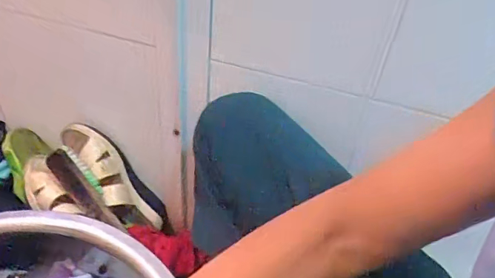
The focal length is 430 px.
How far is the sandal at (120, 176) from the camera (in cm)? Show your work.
Opposite edges: (73, 123), (158, 229)
True span ≈ 22.6 cm
Span in pixels = √((158 − 73)² + (229 − 123)²) = 136 px
Distance = focal length × true span / span in pixels = 430 × 22.6 / 136 = 71.5 cm
